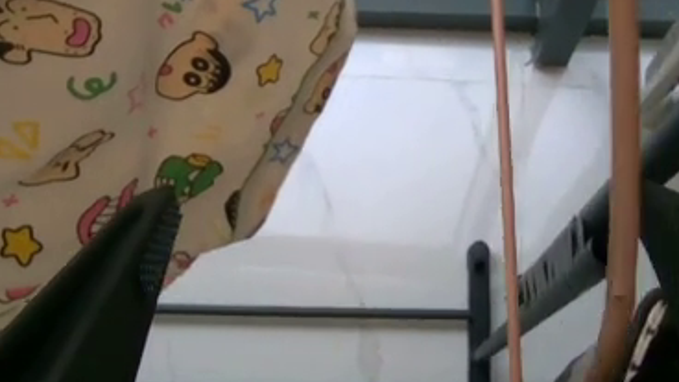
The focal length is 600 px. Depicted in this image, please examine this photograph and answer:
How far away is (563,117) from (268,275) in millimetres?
719

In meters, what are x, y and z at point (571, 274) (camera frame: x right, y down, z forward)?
(0.172, 0.061, 0.432)

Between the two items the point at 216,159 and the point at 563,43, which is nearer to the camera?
the point at 216,159

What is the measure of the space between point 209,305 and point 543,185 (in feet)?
2.437

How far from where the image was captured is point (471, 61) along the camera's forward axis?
4.331ft

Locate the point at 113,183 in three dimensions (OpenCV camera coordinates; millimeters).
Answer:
(-153, -5, 409)

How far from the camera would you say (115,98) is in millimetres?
349

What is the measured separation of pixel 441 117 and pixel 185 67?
94.1cm

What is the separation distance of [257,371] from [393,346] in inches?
11.04

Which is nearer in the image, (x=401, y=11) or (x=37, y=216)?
(x=37, y=216)

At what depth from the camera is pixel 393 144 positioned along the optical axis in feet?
4.224

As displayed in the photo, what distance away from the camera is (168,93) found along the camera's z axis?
421 mm

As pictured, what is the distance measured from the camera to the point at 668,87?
48.56 inches

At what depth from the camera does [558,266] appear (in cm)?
46.0

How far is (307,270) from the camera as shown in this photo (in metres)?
1.235

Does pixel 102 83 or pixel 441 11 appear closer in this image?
pixel 102 83

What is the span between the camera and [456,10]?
133.0 centimetres

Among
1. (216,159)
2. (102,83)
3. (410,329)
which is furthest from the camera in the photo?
(410,329)

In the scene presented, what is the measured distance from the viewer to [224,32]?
400 millimetres

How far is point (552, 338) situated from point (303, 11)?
3.193ft

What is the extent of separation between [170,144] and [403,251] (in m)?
0.843

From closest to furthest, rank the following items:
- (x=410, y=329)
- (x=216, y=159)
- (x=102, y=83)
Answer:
(x=102, y=83), (x=216, y=159), (x=410, y=329)

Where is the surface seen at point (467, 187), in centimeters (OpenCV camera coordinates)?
(27.2, -0.7, 125.2)
